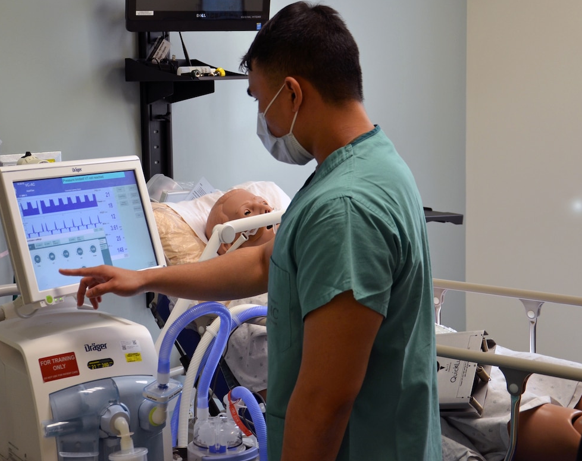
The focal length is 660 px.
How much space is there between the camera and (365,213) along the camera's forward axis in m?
0.97

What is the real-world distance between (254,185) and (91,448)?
4.91 ft

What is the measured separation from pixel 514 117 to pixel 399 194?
3111 mm

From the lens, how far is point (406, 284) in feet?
3.41

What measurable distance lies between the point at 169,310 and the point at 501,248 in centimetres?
245

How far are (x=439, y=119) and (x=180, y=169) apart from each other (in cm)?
180

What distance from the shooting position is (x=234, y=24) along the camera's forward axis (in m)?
2.47

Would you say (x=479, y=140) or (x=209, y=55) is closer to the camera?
(x=209, y=55)

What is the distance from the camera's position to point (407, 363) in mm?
1104

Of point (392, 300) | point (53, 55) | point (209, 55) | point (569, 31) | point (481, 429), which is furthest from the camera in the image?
point (569, 31)

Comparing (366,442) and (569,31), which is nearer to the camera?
(366,442)

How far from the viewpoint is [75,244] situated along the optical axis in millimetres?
1394

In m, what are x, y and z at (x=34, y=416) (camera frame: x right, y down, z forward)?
(-0.49, 0.36, 1.27)

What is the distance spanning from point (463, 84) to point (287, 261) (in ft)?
10.9

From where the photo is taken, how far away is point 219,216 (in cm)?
238

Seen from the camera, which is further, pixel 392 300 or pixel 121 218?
pixel 121 218

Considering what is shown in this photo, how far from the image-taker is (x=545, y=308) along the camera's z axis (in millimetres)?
3837

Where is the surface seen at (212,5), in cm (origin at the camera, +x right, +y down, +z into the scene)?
(-29, -82, 242)

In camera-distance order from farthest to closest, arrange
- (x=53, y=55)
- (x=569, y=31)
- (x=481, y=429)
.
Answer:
(x=569, y=31) > (x=53, y=55) > (x=481, y=429)

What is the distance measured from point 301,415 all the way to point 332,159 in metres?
0.41

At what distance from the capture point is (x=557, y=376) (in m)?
1.42

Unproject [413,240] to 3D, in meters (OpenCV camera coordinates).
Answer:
(0.19, 0.01, 1.03)

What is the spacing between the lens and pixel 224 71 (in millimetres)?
2451
